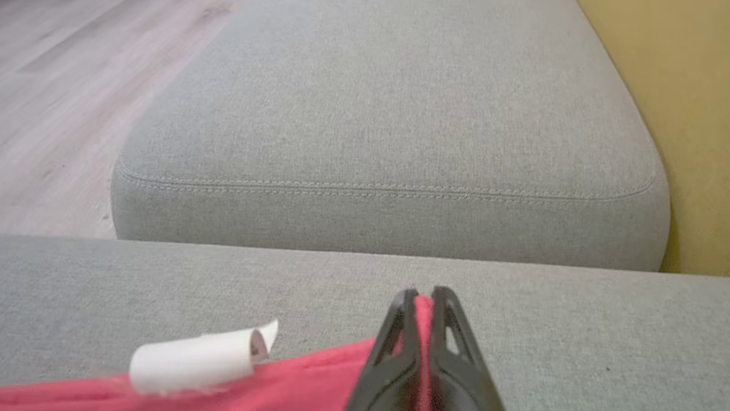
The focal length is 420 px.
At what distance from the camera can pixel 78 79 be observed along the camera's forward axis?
4.610 ft

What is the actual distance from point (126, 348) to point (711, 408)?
0.286 m

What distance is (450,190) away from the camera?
362mm

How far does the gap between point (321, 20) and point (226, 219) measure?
30.7cm

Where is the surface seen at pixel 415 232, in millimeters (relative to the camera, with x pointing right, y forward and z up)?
(44, 368, -24)

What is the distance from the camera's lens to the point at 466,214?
0.360m

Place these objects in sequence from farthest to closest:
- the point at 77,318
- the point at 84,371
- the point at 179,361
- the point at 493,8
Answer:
1. the point at 493,8
2. the point at 77,318
3. the point at 84,371
4. the point at 179,361

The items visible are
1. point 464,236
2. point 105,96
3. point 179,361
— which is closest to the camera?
point 179,361

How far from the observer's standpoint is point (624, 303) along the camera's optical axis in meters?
0.224

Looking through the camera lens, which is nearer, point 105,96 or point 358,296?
point 358,296

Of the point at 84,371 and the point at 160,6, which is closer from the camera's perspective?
the point at 84,371

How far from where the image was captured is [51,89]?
137.1 cm

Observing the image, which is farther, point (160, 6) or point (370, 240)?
point (160, 6)

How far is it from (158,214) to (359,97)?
215 millimetres

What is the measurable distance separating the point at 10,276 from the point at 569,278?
349mm

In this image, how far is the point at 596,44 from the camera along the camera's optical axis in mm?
541

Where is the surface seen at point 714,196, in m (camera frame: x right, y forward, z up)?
(0.308, 0.337, 0.011)

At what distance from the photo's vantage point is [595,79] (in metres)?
0.459

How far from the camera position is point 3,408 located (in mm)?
171

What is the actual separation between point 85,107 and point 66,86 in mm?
174

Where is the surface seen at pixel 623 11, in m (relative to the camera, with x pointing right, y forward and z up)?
(0.354, 0.572, 0.267)

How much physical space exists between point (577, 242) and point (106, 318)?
13.63 inches

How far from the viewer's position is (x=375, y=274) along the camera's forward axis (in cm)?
26.1
